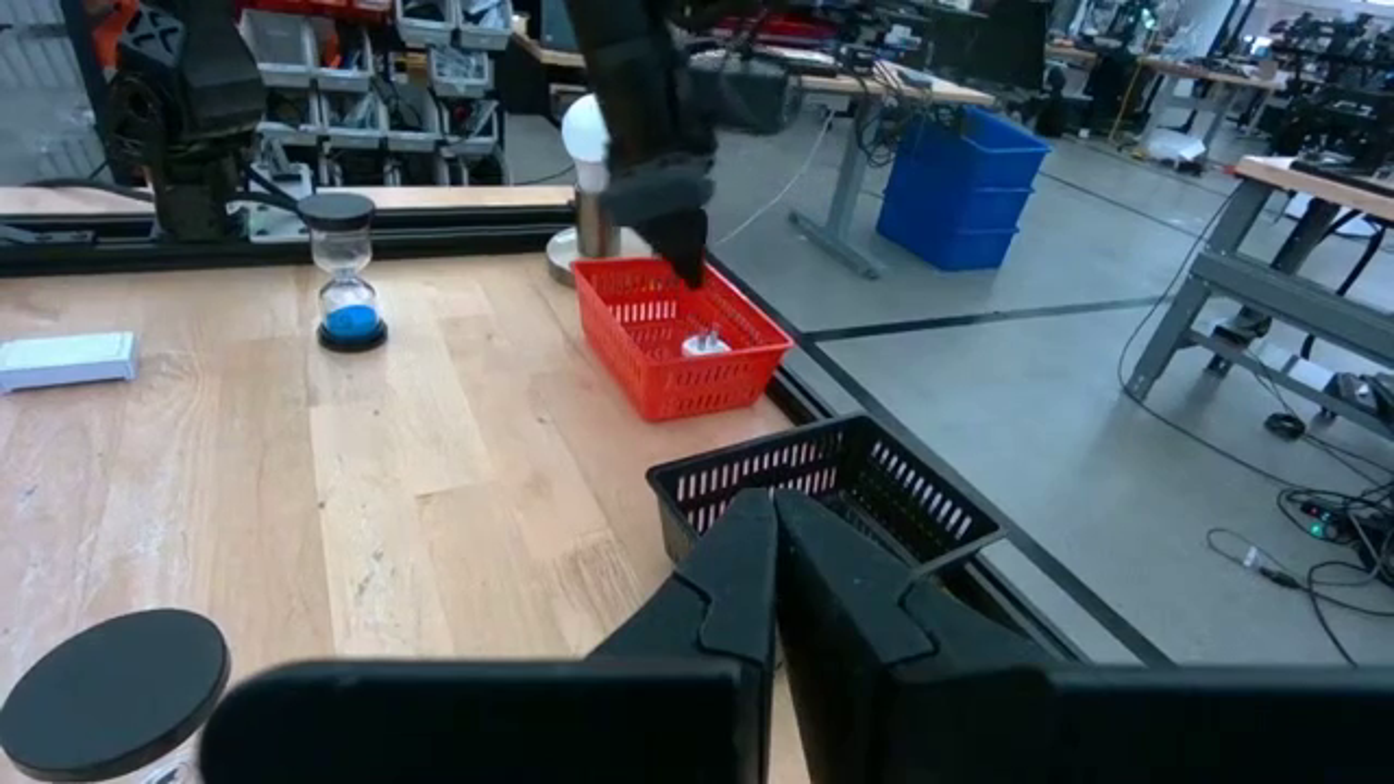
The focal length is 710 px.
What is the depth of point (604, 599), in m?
0.346
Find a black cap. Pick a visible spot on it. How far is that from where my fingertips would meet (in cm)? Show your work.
Where the fingertips would meet: pixel (767, 519), depth ≈ 10.9 cm
Black cap: pixel (332, 210), depth ≈ 45.1 cm
Forward = object depth − fingertip depth = 45.1 − 10.9 = 34.2 cm
Right of the fingertips ≈ -24.6 cm
Down from the fingertips ≈ -13.9 cm
Straight-line distance = √(forward² + right² + down²) = √(34.2² + (-24.6)² + (-13.9)²) = 44.4 cm
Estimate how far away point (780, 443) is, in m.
0.393
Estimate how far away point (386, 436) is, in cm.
42.2
